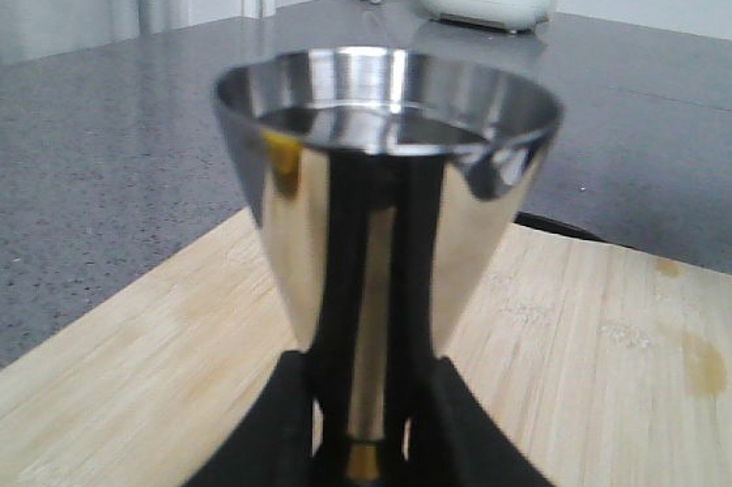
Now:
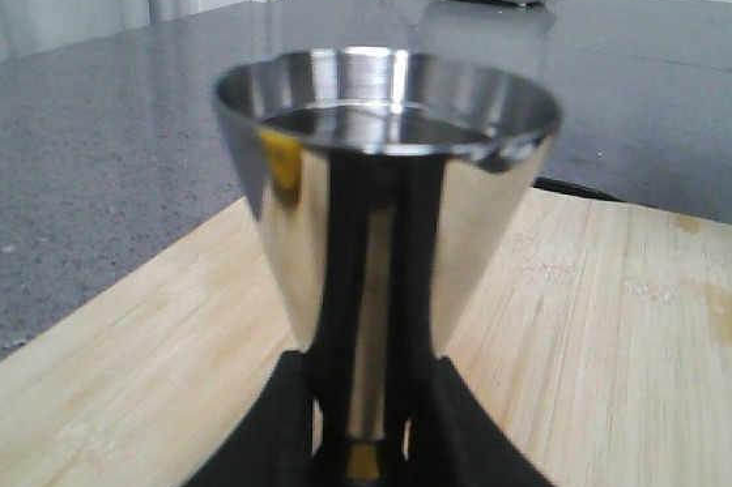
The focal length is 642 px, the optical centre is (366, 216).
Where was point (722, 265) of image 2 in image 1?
[699, 312]
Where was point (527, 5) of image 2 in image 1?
[517, 33]
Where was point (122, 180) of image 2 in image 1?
[101, 200]
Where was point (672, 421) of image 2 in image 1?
[644, 477]
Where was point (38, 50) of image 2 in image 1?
[24, 58]
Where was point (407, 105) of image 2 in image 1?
moved
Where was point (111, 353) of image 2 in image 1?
[79, 388]
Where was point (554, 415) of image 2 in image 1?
hidden
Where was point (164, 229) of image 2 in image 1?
[141, 253]
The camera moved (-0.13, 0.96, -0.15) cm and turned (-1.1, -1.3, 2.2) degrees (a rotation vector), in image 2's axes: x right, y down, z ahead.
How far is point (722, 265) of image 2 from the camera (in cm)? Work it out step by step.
Same point in image 1: (699, 312)
Lens distortion: small
Corrected for the turn = (699, 312) rotated by (1.1, 1.3, -2.2) degrees = (720, 287)
Disparity in y = 287 − 265 = 22 px
Pixels from centre = 287 − 216 = 71 px
Depth = (focal length × move down − pixels from centre × move ahead) / disparity = (642 × 0.96 − 71 × (-0.15)) / 22 = (616.32 − (-10.65)) / 22 = 626.97 / 22 = 28.5 cm
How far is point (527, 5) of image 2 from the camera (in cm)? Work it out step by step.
Same point in image 1: (517, 33)
Lens distortion: small
Corrected for the turn = (517, 33) rotated by (1.1, 1.3, -2.2) degrees = (526, 13)
Disparity in y = 13 − 5 = 8 px, too small to triangulate
Depth ≈ 98.5 cm
